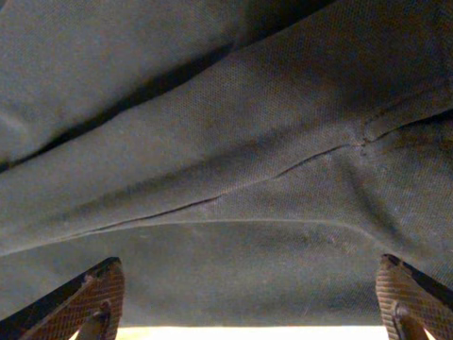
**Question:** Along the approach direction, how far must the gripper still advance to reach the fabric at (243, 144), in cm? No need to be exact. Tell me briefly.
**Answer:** To be level with the fabric at (243, 144), the gripper must still advance 7 centimeters.

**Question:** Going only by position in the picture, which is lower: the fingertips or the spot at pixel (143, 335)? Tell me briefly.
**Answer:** In the picture, the spot at pixel (143, 335) appears lower than the fingertips.

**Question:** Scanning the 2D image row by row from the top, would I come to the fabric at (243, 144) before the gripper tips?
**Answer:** Yes.

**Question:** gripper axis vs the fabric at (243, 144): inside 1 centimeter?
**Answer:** no

